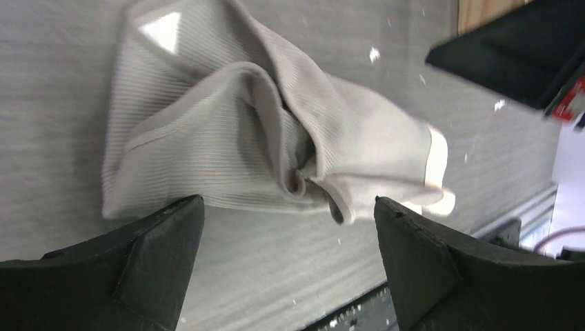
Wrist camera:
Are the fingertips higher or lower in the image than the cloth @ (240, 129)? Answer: lower
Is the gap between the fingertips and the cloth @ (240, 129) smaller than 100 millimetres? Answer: yes
